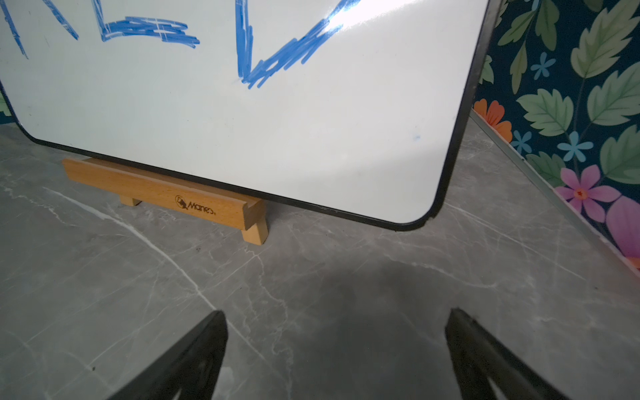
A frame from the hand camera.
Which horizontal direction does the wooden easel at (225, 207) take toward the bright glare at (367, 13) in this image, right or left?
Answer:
right
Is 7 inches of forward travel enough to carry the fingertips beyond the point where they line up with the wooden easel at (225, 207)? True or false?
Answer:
true
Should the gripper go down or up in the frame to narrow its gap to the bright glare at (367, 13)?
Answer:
up
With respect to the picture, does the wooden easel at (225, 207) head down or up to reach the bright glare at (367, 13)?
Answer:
up
